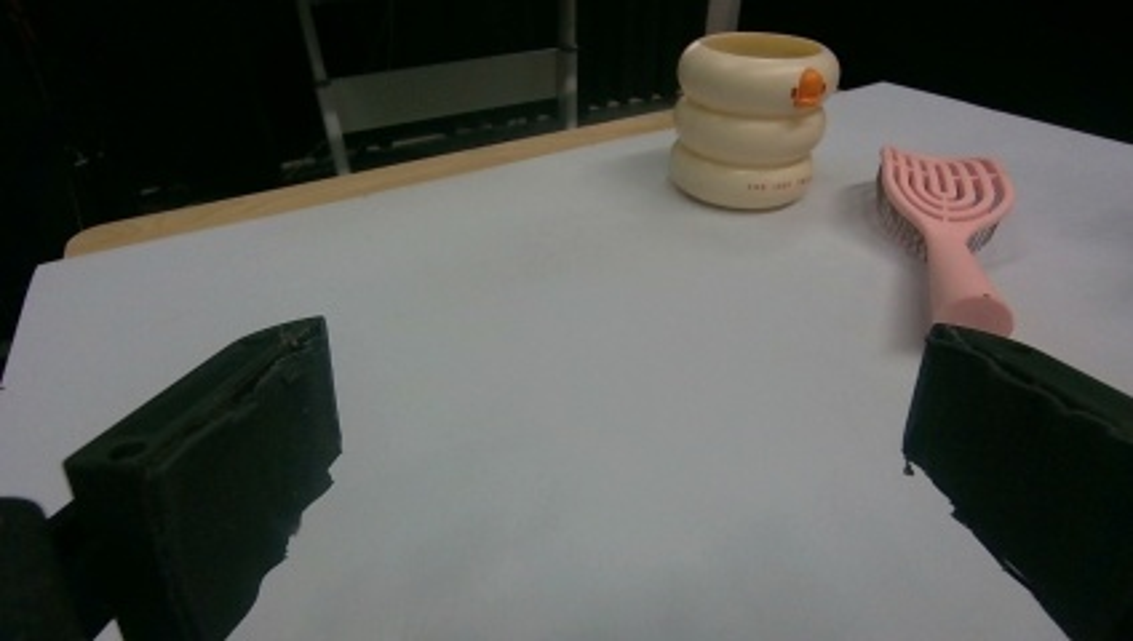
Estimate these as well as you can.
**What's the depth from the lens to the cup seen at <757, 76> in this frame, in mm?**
~349 mm

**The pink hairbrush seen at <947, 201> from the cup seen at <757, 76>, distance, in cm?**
~13.8 cm

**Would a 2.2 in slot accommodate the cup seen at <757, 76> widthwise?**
no

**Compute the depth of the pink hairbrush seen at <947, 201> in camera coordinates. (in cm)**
~35.0 cm

